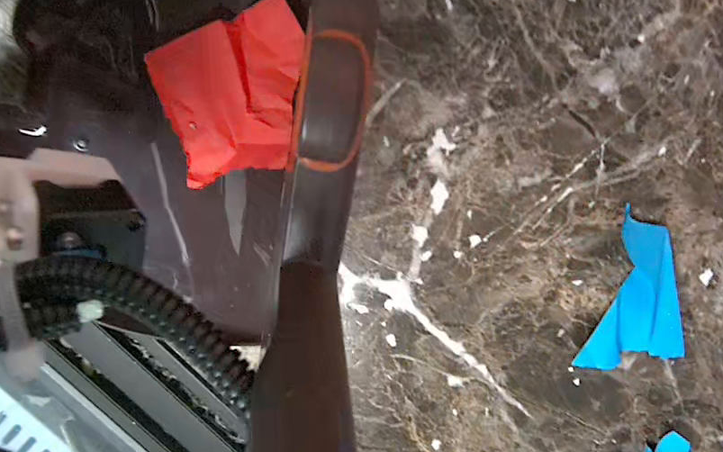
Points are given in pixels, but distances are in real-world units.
Distance (pixel (664,343), pixel (452,73)): 0.172 meters
farther from camera (pixel (266,54) vs pixel (635,145)): pixel (635,145)
camera range to pixel (452,73): 0.287 meters
depth at pixel (420,229): 0.309 meters
pixel (148,439) depth estimate: 0.341 meters
